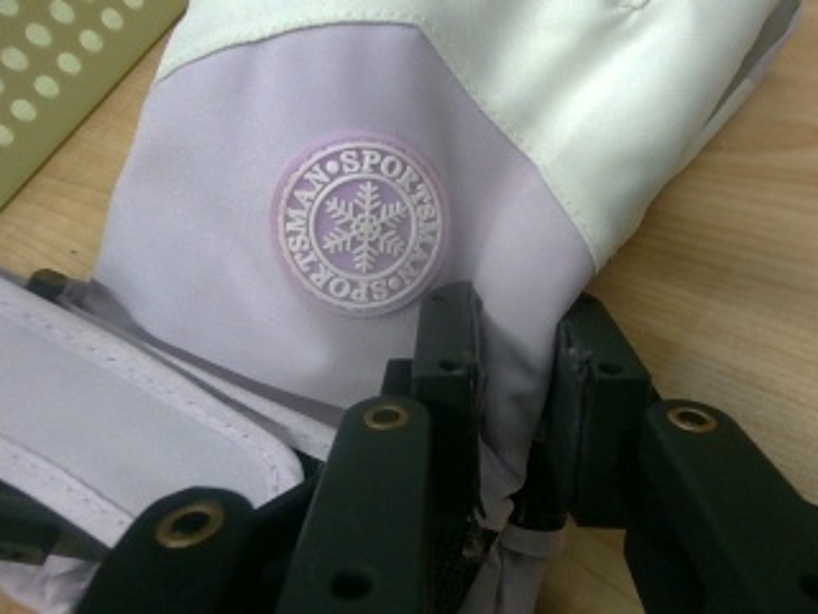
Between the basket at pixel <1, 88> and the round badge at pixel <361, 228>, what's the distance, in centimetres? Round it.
25 centimetres.

